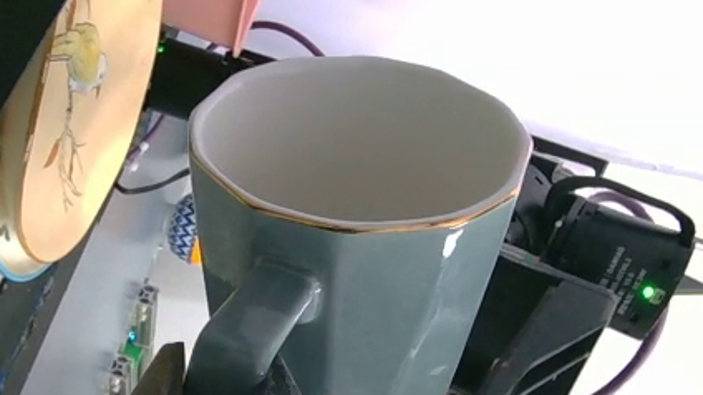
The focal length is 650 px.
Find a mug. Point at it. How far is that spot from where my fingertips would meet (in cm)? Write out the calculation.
Where the fingertips would meet: pixel (230, 363), depth ≈ 14.9 cm
Mug: pixel (355, 181), depth ≈ 14.4 cm
Forward = object depth − fingertip depth = 14.4 − 14.9 = -0.5 cm
Right of the fingertips ≈ 2.8 cm
Down from the fingertips ≈ -4.1 cm
Distance = √(forward² + right² + down²) = √((-0.5)² + 2.8² + (-4.1)²) = 5.0 cm
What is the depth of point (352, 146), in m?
0.153
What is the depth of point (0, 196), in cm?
28.7
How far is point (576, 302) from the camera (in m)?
0.233
